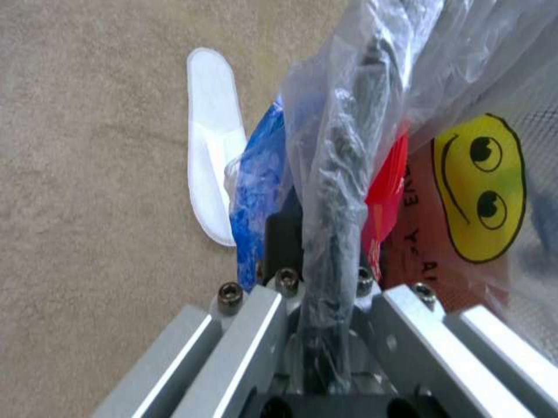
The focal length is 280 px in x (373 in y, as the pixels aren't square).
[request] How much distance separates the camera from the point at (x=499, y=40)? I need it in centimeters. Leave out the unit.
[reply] 12.7
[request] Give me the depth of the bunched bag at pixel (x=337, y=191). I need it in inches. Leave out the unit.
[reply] 3.7
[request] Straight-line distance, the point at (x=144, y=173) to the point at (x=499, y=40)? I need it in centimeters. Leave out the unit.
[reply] 37.7
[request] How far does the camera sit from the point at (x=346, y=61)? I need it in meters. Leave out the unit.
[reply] 0.097
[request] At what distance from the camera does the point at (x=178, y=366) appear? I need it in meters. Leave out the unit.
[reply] 0.069
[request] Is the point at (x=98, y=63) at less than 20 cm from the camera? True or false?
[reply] False
